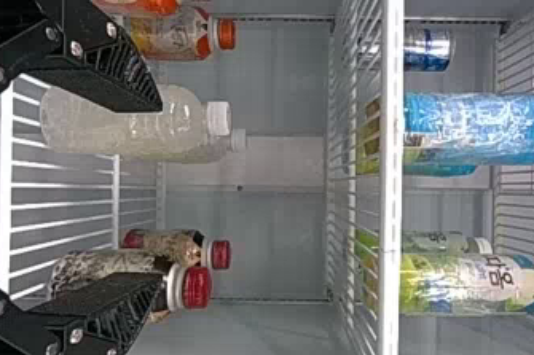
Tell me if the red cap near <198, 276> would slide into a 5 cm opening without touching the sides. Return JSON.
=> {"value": true}
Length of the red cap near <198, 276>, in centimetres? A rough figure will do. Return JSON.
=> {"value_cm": 3}
